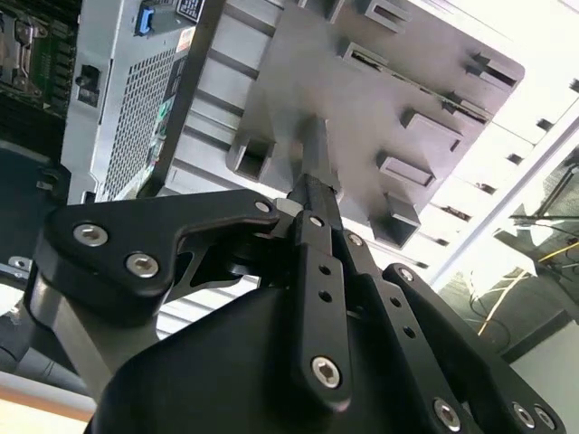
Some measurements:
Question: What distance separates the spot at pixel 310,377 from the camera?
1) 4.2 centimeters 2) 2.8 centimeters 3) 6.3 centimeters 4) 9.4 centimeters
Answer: 3)

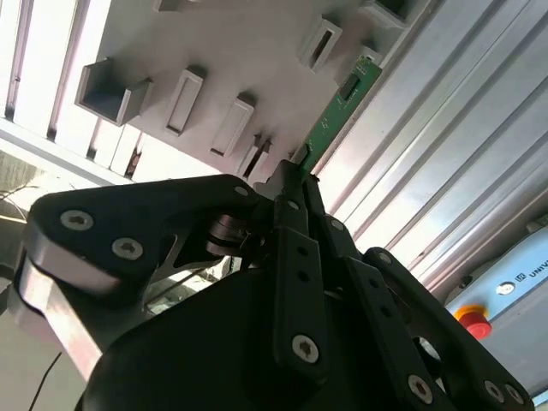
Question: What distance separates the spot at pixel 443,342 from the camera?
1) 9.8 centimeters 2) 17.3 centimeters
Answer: 1)

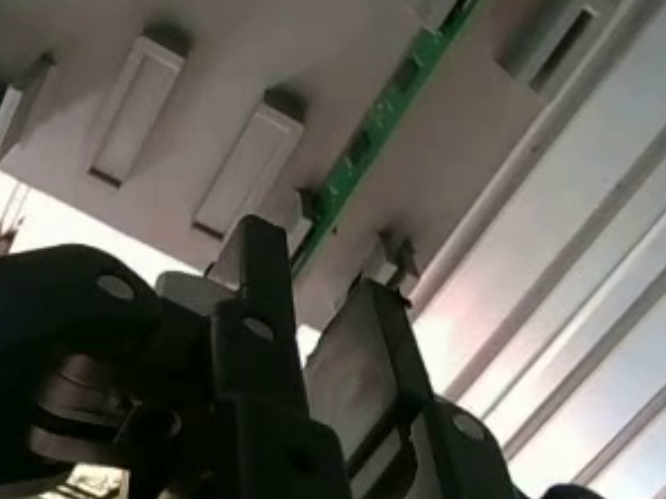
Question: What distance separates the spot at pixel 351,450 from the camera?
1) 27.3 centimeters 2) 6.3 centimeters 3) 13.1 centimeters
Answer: 3)

